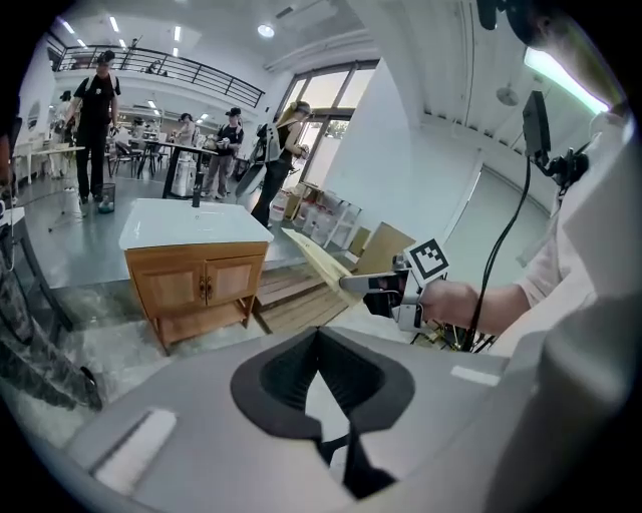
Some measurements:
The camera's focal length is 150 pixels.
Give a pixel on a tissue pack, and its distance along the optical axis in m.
There isn't a tissue pack in this view.
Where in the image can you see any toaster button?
I can't see the toaster button here.
